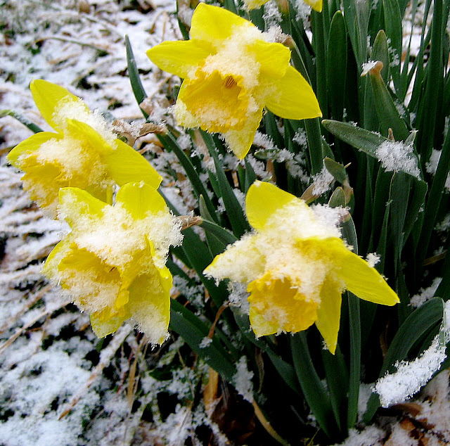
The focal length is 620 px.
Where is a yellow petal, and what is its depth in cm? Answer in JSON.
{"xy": [330, 314], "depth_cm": 26.8}
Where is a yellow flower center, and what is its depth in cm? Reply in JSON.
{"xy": [279, 306], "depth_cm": 25.1}
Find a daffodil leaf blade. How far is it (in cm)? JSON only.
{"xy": [408, 341], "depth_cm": 31.9}
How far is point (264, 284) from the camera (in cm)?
24.7
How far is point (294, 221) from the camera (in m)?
0.251
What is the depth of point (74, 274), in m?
0.268
